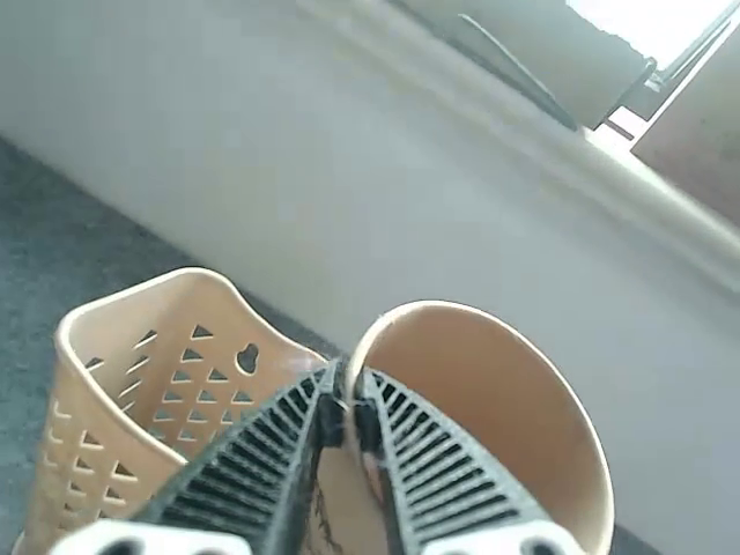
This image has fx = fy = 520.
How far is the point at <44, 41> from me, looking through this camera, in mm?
437 millimeters.
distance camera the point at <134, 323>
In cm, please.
21 centimeters.
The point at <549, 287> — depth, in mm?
415 millimeters.
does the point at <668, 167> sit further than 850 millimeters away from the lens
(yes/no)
No.
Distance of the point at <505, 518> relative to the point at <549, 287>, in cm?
35 centimeters.
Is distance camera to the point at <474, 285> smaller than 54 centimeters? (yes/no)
Yes.
